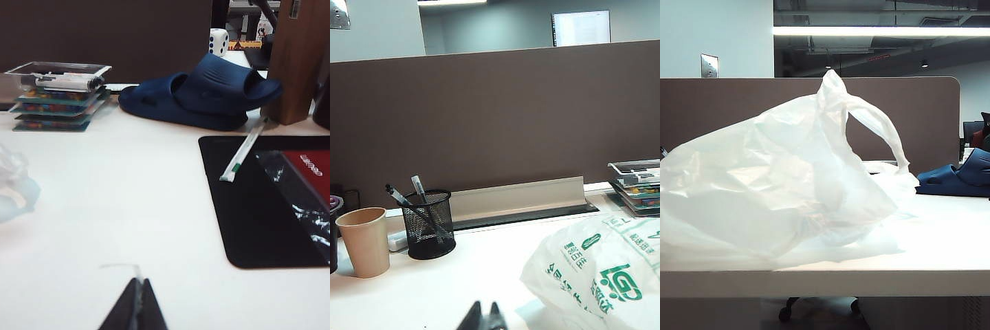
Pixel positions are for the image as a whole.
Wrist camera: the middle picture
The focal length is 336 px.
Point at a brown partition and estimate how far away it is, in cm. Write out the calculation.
Position in the image: (511, 126)
Endpoints: (503, 52), (512, 183)
Apparent span = √((512 − 503)² + (183 − 52)²) = 131 px
Actual span ≈ 29.1 cm
Depth = focal length × actual span ÷ apparent span = 336 × 29.1 ÷ 131 = 74.6 cm
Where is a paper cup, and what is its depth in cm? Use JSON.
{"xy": [364, 242], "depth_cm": 50.4}
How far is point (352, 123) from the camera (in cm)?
70.1
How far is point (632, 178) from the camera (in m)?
0.69
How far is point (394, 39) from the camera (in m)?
2.18
